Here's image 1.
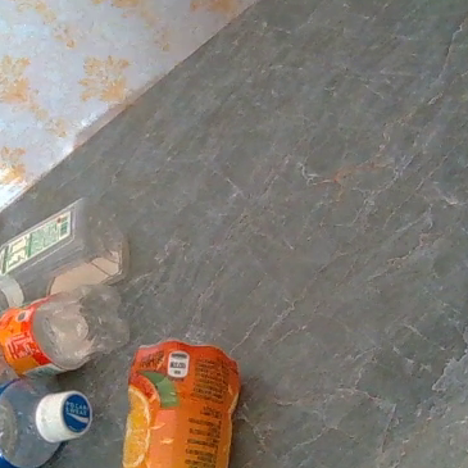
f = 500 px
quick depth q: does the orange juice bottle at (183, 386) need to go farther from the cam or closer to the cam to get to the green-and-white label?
farther
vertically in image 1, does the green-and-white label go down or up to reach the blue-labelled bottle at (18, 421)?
down
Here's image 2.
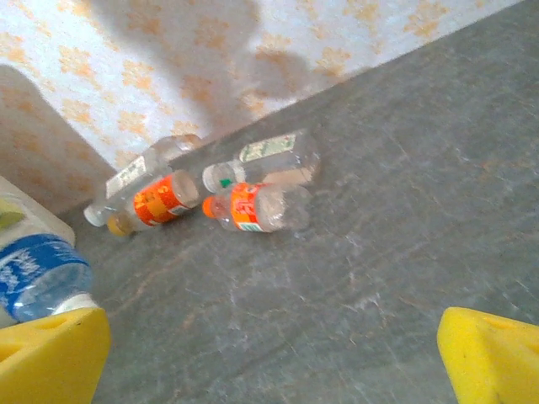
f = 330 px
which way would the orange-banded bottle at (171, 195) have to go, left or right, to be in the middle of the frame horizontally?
right
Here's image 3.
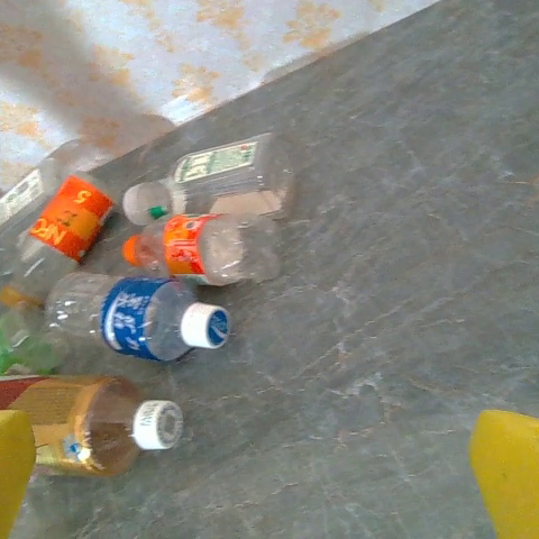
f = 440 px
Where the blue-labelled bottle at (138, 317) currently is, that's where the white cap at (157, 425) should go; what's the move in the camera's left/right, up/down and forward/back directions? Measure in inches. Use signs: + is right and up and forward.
(-0.8, 2.5, 1.3)
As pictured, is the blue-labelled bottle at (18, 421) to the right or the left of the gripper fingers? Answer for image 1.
left
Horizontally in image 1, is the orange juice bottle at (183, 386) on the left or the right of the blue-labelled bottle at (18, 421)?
right
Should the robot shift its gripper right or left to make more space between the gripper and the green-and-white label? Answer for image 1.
right
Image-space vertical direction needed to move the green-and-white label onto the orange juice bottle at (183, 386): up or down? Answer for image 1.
down
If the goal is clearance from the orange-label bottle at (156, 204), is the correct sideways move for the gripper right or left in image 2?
right
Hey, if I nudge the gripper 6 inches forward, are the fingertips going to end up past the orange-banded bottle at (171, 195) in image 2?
nope
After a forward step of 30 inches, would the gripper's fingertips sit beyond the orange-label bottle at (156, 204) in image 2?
yep
